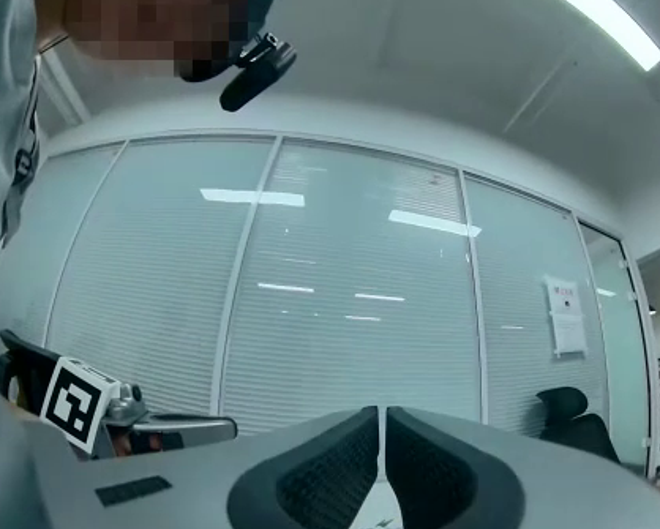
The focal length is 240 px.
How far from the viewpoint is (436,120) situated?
1.634 meters

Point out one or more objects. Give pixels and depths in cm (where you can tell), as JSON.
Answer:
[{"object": "glass wall", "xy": [345, 291]}, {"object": "notice", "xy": [561, 318], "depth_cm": 100.3}]

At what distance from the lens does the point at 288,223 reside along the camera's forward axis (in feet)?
3.809

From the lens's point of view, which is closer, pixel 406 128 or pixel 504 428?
pixel 504 428

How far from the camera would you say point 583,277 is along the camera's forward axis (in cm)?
114.8

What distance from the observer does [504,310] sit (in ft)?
3.357

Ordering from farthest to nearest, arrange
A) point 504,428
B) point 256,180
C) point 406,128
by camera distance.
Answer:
point 406,128
point 256,180
point 504,428

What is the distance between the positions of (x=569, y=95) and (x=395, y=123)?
84.13 inches

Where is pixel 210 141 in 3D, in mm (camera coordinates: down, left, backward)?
(-760, 756, -1390)

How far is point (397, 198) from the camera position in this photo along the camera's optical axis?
4.138 ft

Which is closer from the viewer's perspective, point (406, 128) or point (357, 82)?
point (406, 128)

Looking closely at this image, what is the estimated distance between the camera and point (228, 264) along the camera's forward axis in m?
1.070

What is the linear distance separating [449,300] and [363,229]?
21.41 inches

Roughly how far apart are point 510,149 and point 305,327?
2191 millimetres

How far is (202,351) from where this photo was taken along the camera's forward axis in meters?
0.915

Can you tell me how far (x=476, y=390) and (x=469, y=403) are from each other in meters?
0.067

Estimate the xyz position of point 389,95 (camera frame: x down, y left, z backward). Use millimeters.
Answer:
(-1397, -425, -1716)

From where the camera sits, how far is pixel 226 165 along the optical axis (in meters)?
1.310
